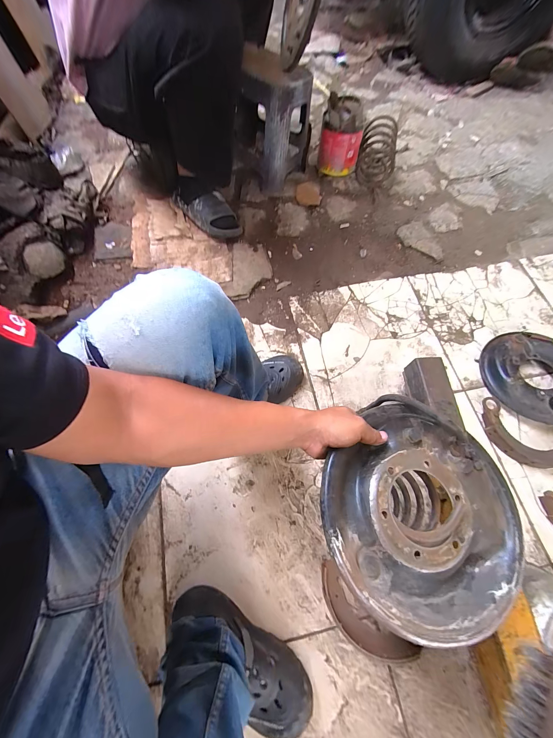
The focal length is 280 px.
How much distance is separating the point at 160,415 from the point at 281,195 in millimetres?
1028

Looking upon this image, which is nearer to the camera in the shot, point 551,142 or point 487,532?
point 487,532

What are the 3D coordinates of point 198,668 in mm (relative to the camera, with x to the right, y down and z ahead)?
(-110, 424, 402)

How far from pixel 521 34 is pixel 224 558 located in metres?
2.151

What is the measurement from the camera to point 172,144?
75.9 centimetres

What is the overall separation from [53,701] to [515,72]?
90.31 inches

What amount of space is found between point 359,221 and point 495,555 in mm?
990

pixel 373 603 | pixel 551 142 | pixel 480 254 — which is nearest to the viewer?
pixel 373 603

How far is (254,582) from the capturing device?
0.582 metres

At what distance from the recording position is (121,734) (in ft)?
0.793

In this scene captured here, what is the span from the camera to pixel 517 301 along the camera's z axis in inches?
34.24

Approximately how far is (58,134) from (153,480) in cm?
143.9

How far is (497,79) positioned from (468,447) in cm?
186.2

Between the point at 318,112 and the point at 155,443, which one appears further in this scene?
the point at 318,112

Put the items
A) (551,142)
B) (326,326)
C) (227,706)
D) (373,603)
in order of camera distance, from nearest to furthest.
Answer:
1. (373,603)
2. (227,706)
3. (326,326)
4. (551,142)

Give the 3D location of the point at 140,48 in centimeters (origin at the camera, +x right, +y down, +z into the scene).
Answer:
(-28.1, -66.2, 58.6)

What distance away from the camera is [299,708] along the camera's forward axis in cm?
46.2

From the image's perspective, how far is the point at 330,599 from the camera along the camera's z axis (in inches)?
21.69

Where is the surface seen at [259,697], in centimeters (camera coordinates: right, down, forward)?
(-2.8, 53.8, 46.5)

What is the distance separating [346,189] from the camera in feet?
3.446

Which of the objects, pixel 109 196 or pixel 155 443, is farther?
pixel 109 196

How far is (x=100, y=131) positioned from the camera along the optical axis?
114.3cm

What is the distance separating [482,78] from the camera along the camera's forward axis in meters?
1.318
